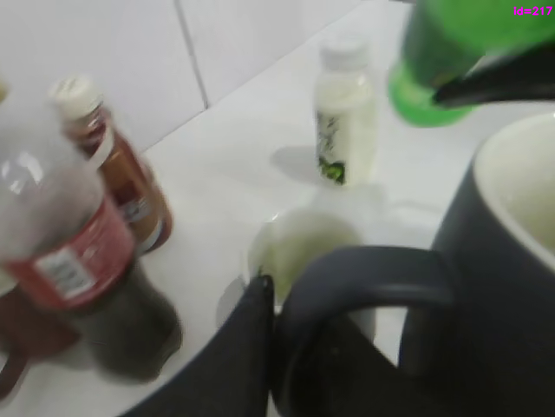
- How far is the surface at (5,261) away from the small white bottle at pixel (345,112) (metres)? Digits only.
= 0.256
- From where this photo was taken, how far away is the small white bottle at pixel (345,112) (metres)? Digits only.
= 0.350
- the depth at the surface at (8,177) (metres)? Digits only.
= 0.189
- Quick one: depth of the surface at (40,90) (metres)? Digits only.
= 0.390
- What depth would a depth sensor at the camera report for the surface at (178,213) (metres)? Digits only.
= 0.423
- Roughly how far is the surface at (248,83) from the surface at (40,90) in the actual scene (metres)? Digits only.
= 0.264
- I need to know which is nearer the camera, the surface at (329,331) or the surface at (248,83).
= surface at (329,331)
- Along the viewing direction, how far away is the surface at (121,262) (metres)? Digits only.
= 0.237
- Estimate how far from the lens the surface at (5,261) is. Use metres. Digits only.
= 0.199
